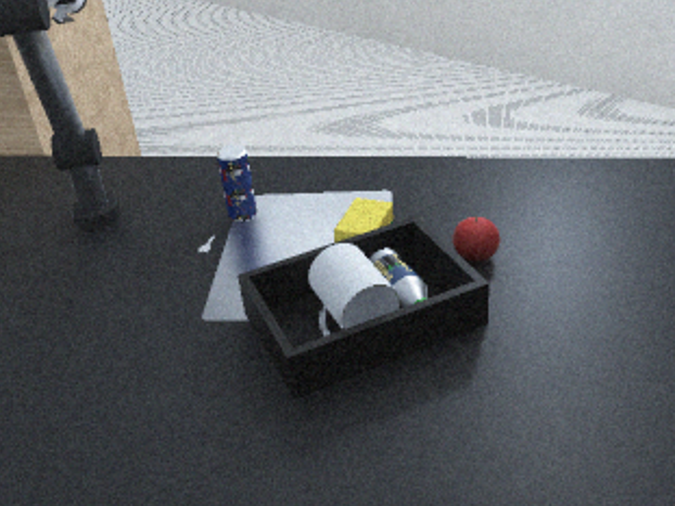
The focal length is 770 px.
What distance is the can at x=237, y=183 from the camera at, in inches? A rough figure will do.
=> 52 in
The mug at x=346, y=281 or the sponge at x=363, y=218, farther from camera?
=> the sponge
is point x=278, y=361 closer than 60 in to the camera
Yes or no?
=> yes
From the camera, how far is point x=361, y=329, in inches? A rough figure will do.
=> 40 in
